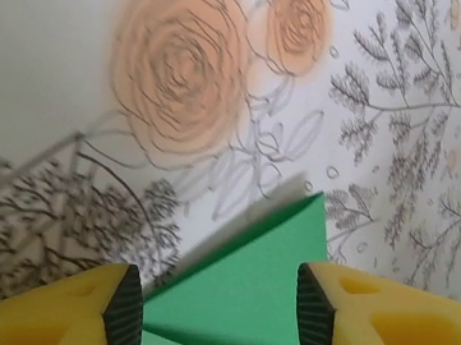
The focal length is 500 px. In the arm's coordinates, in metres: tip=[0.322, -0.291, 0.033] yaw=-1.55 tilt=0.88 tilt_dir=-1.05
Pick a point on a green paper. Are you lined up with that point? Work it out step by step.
Green paper: at (233, 308)
Where the gripper would land, going straight down: (159, 260)
Error right in the image: about 0.022 m
Error up in the image: about -0.018 m
Image right, in the arm's axes = (cos(yaw), sin(yaw)) = (cos(-1.55), sin(-1.55)) = (0.021, -1.000)
Image up, in the arm's axes = (-sin(yaw), cos(yaw)) = (1.000, 0.021)
Move = error right * image right + error up * image up = 0.022 * (0.021, -1.000) + (-0.018) * (1.000, 0.021) = (-0.018, -0.022) m
Goal = tip + move = (0.322, -0.291) + (-0.018, -0.022) = (0.304, -0.313) m
Length of the move = sqrt((-0.018)^2 + (-0.022)^2) = 0.028 m
Lined up (within 0.02 m)? 0.028 >= 0.02, so no
